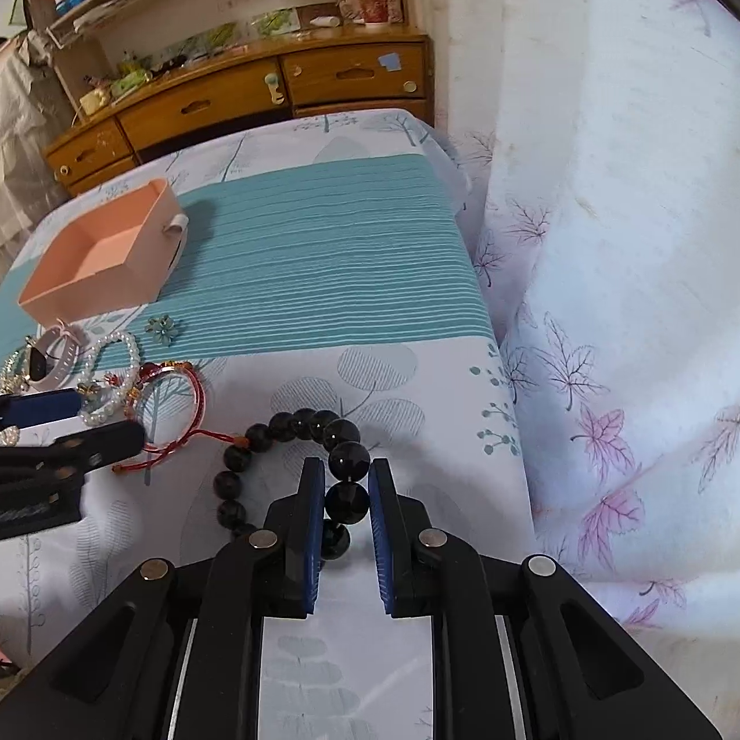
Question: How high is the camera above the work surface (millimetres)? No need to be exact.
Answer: The camera is at 182 mm.

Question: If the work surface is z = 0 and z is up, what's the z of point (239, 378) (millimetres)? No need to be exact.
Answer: Its height is 0 mm.

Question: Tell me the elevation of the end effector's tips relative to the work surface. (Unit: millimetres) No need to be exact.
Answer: I'd estimate 51 mm.

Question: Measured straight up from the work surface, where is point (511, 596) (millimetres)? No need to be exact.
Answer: It's 104 mm up.

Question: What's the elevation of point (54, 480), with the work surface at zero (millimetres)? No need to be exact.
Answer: It's 96 mm up.

